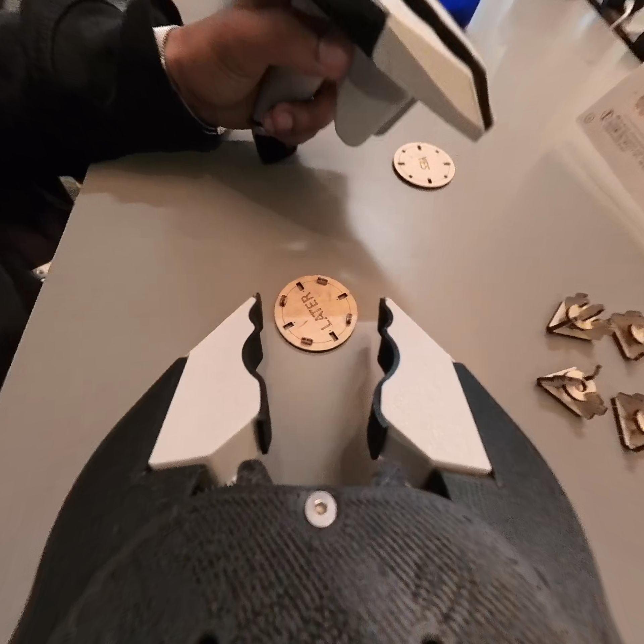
I'd like the distance from the camera to the spot at pixel <49, 522>. (in millimetres) 125 millimetres.
Identify whichever of the spot at pixel <296, 32> and the spot at pixel <282, 262> lies farther from the camera. The spot at pixel <282, 262>.
I'd like to know the distance between the spot at pixel <282, 262> and the spot at pixel <456, 503>. (in millimetres) 164 millimetres.
Can you tell how far the spot at pixel <637, 81> is from the camera, in millimetres? 214 millimetres.
